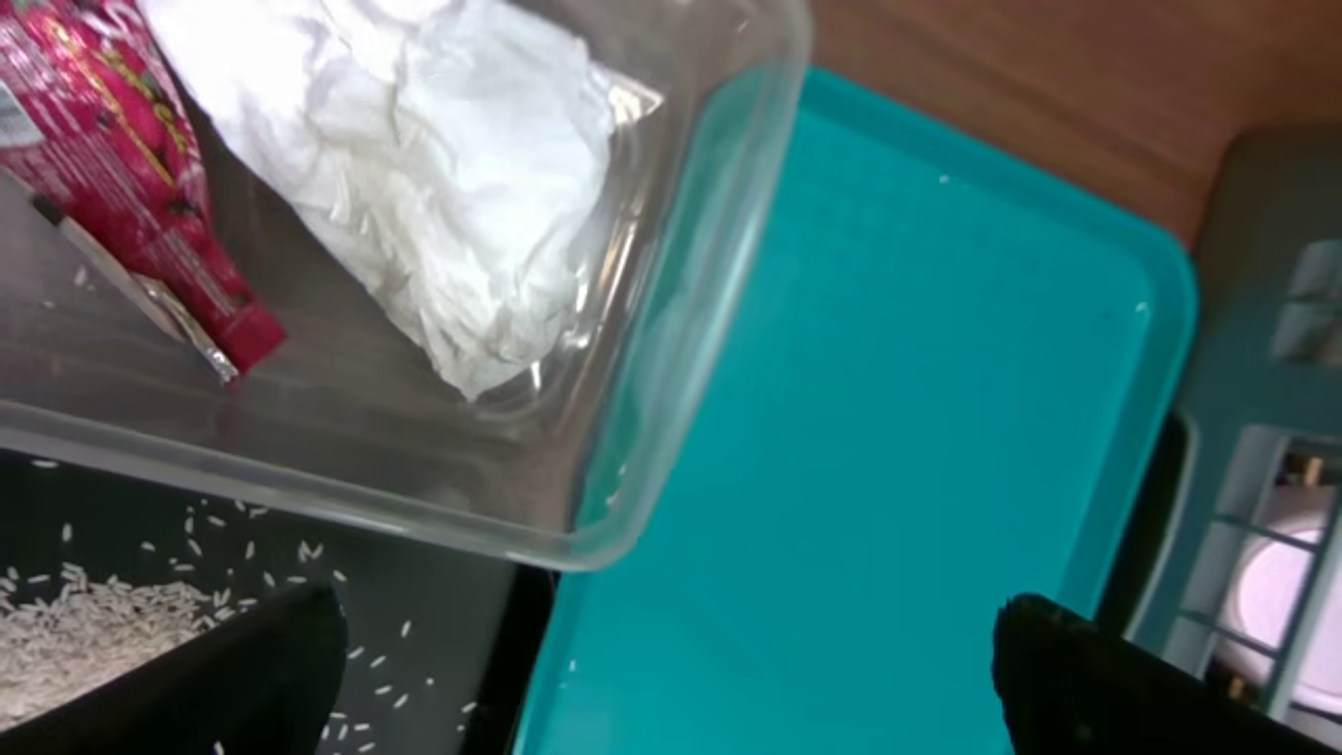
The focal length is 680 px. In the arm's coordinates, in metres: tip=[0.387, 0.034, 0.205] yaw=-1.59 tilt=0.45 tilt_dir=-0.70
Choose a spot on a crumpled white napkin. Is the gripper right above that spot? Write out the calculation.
Crumpled white napkin: pixel (453, 170)
Spot straight below the gripper: (531, 408)
Gap right in the picture ≈ -0.029 m
Gap up in the picture ≈ 0.089 m
Picture right, in the arm's axes = (cos(yaw), sin(yaw)) = (cos(-1.59), sin(-1.59)) = (-0.019, -1.000)
Picture up, in the arm's axes = (-sin(yaw), cos(yaw)) = (1.000, -0.019)
Move = gap right × picture right + gap up × picture up = -0.029 × (-0.019, -1.000) + 0.089 × (1.000, -0.019) = (0.090, 0.027) m
Goal = tip + move = (0.387, 0.034) + (0.090, 0.027) = (0.477, 0.061) m
Length of the move = √(0.090² + 0.027²) = 0.094 m
Lined up (within 0.02 m)? 0.094 ≥ 0.02, so no
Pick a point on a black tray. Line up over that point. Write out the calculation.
Black tray: pixel (483, 628)
Spot straight below the gripper: (531, 408)
Gap right in the picture ≈ -0.021 m
Gap up in the picture ≈ -0.097 m
Picture right, in the arm's axes = (cos(yaw), sin(yaw)) = (cos(-1.59), sin(-1.59)) = (-0.019, -1.000)
Picture up, in the arm's axes = (-sin(yaw), cos(yaw)) = (1.000, -0.019)
Move = gap right × picture right + gap up × picture up = -0.021 × (-0.019, -1.000) + (-0.097) × (1.000, -0.019) = (-0.097, 0.023) m
Goal = tip + move = (0.387, 0.034) + (-0.097, 0.023) = (0.290, 0.057) m
Length of the move = √((-0.097)² + 0.023²) = 0.100 m
Already lined up (within 0.02 m)? 0.100 ≥ 0.02, so no
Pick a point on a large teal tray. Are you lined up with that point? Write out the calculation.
Large teal tray: pixel (902, 420)
Spot straight below the gripper: (531, 408)
Gap right in the picture ≈ 0.185 m
Gap up in the picture ≈ -0.012 m
Picture right, in the arm's axes = (cos(yaw), sin(yaw)) = (cos(-1.59), sin(-1.59)) = (-0.019, -1.000)
Picture up, in the arm's axes = (-sin(yaw), cos(yaw)) = (1.000, -0.019)
Move = gap right × picture right + gap up × picture up = 0.185 × (-0.019, -1.000) + (-0.012) × (1.000, -0.019) = (-0.016, -0.185) m
Goal = tip + move = (0.387, 0.034) + (-0.016, -0.185) = (0.371, -0.151) m
Length of the move = √((-0.016)² + (-0.185)²) = 0.186 m
Lined up (within 0.02 m)? 0.186 ≥ 0.02, so no
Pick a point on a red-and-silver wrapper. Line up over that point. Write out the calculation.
Red-and-silver wrapper: pixel (126, 145)
Spot straight below the gripper: (531, 408)
Gap right in the picture ≈ -0.126 m
Gap up in the picture ≈ 0.092 m
Picture right, in the arm's axes = (cos(yaw), sin(yaw)) = (cos(-1.59), sin(-1.59)) = (-0.019, -1.000)
Picture up, in the arm's axes = (-sin(yaw), cos(yaw)) = (1.000, -0.019)
Move = gap right × picture right + gap up × picture up = -0.126 × (-0.019, -1.000) + 0.092 × (1.000, -0.019) = (0.094, 0.124) m
Goal = tip + move = (0.387, 0.034) + (0.094, 0.124) = (0.481, 0.158) m
Length of the move = √(0.094² + 0.124²) = 0.156 m
Already lined up (within 0.02 m)? 0.156 ≥ 0.02, so no
